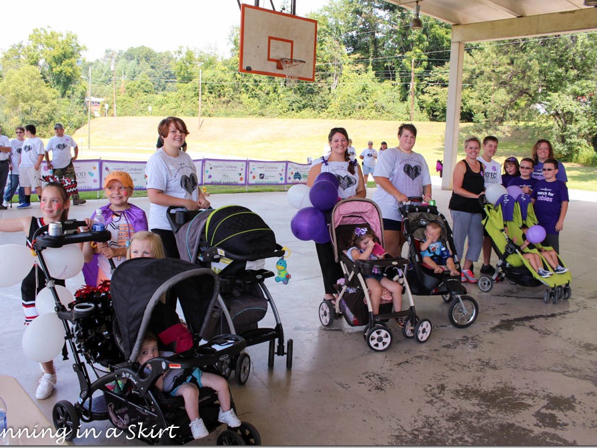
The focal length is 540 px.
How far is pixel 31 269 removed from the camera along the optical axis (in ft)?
9.59

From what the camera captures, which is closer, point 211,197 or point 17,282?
point 17,282

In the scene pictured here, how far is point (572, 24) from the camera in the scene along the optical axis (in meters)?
12.2

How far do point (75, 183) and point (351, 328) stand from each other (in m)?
7.38

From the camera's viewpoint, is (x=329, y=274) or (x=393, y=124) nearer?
(x=329, y=274)

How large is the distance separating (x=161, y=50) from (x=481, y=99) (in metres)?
37.0

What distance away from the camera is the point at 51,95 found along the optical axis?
36.8m

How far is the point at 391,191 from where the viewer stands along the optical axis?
188 inches

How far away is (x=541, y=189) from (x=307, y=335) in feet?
10.2

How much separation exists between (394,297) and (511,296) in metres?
2.10

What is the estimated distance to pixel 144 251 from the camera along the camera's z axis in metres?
2.97

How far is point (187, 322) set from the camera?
9.34 ft

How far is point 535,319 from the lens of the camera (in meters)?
4.79

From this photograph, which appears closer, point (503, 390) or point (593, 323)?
point (503, 390)

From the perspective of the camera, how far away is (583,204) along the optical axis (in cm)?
1419

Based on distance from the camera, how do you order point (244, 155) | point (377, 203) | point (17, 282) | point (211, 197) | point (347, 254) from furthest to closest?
point (244, 155), point (211, 197), point (377, 203), point (347, 254), point (17, 282)

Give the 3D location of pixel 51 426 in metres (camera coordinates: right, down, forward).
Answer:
(-0.76, 0.62, 1.65)

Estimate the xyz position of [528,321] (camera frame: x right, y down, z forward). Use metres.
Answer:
(2.04, 0.86, 4.73)

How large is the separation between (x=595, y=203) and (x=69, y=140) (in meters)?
13.3

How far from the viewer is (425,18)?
37.7m

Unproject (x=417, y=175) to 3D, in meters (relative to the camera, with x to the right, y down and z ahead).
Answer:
(1.11, -0.45, 4.96)

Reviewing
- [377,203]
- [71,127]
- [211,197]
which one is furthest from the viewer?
[71,127]

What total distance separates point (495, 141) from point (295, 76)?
4631 mm
